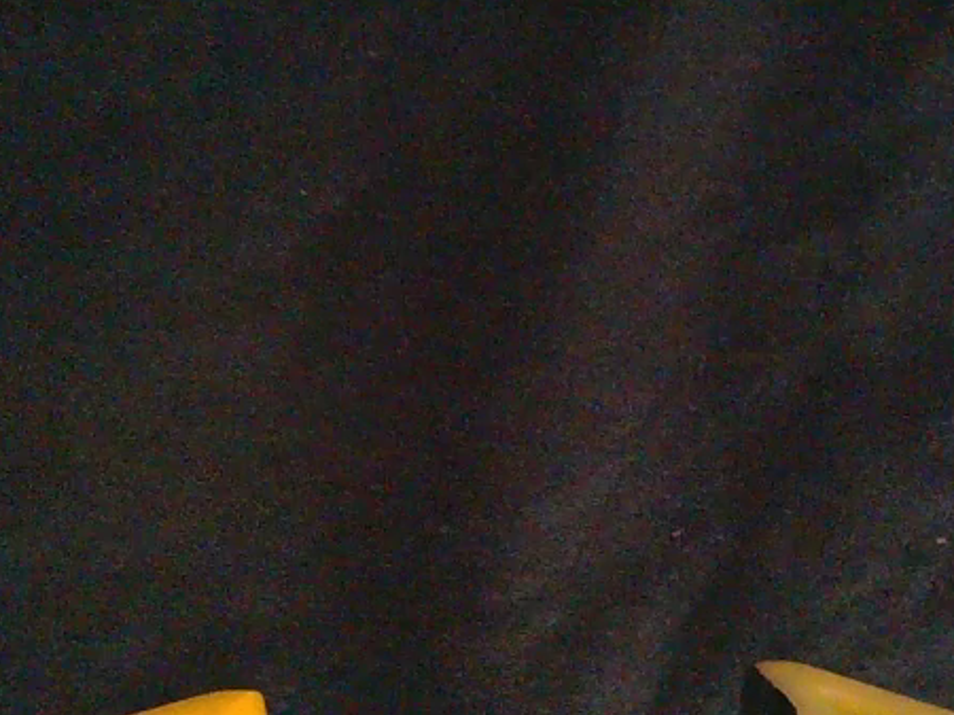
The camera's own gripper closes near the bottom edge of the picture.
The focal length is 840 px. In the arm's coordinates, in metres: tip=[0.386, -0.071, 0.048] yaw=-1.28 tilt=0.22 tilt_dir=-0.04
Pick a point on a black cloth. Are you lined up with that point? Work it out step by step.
Black cloth: pixel (452, 323)
Going straight down, the gripper lands at: (488, 575)
Gap right in the image ≈ -0.004 m
Gap up in the image ≈ 0.039 m
Image right, in the arm's axes = (cos(yaw), sin(yaw)) = (cos(-1.28), sin(-1.28)) = (0.287, -0.958)
Image up, in the arm's axes = (-sin(yaw), cos(yaw)) = (0.958, 0.287)
Move = gap right × image right + gap up × image up = -0.004 × (0.287, -0.958) + 0.039 × (0.958, 0.287) = (0.036, 0.015) m
Target = tip + move = (0.386, -0.071) + (0.036, 0.015) = (0.422, -0.056) m
Distance to move = √(0.036² + 0.015²) = 0.039 m
Lined up (within 0.02 m)? 0.039 ≥ 0.02, so no
